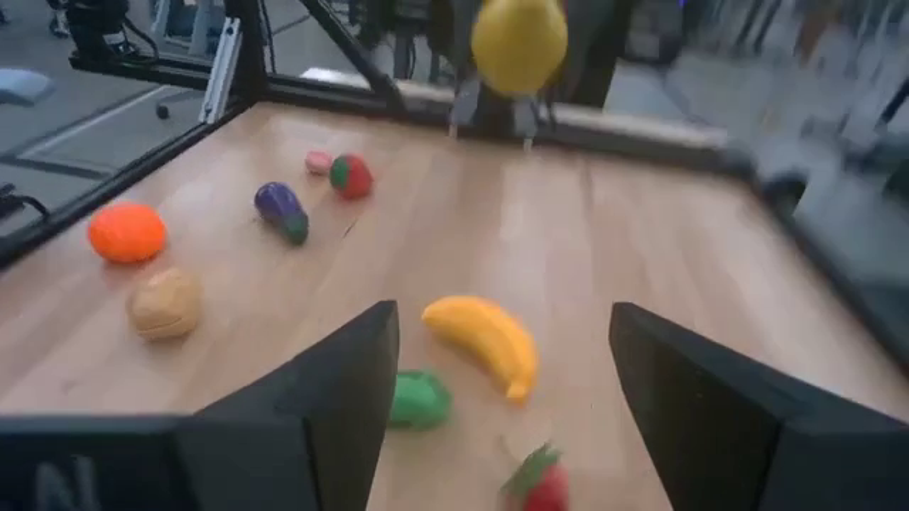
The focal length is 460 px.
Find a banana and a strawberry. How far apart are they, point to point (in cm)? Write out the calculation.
Banana: pixel (462, 318), depth ≈ 33.2 cm
Strawberry: pixel (534, 488), depth ≈ 23.9 cm
Difference across the image ≈ 8.4 cm
Depth difference = 33.2 - 23.9 = 9.3 cm
Total distance = √(difference across the image² + depth difference²) = √(8.4² + 9.3²) = 12.5 cm
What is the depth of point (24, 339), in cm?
30.2
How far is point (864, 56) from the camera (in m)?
3.965
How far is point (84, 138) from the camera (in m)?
2.145
